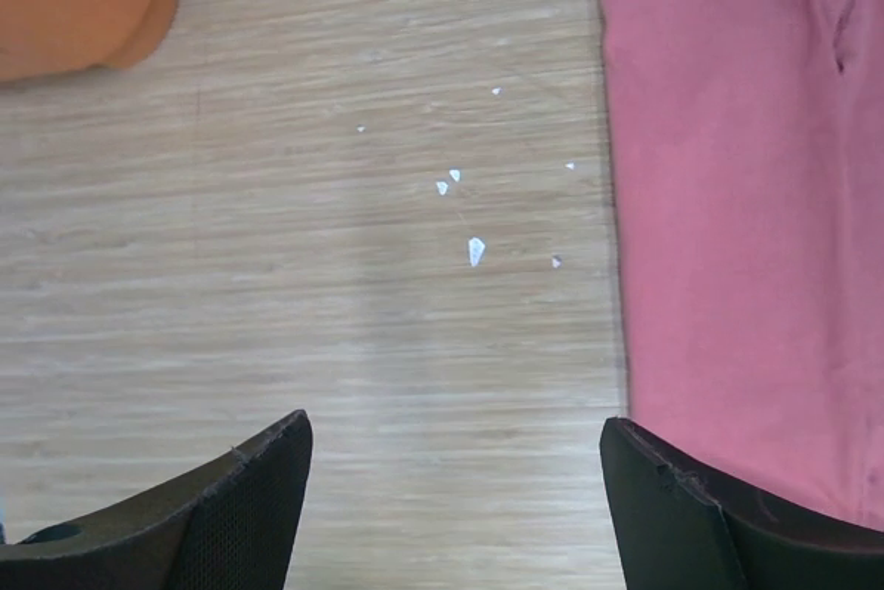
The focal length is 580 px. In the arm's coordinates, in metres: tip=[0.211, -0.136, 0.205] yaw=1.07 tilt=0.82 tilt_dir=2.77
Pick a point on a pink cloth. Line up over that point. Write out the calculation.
Pink cloth: pixel (779, 124)
Going straight down, the gripper lands at: (508, 366)
Gap right in the picture ≈ 0.144 m
Gap up in the picture ≈ 0.131 m
Picture right, in the arm's axes = (cos(yaw), sin(yaw)) = (cos(1.07), sin(1.07)) = (0.480, 0.877)
Picture up, in the arm's axes = (-sin(yaw), cos(yaw)) = (-0.877, 0.480)
Move = gap right * picture right + gap up * picture up = 0.144 * (0.480, 0.877) + 0.131 * (-0.877, 0.480) = (-0.046, 0.189) m
Goal = tip + move = (0.211, -0.136) + (-0.046, 0.189) = (0.165, 0.053) m
Distance to move = sqrt((-0.046)^2 + 0.189^2) = 0.195 m
Already lined up (within 0.02 m)? 0.195 >= 0.02, so no
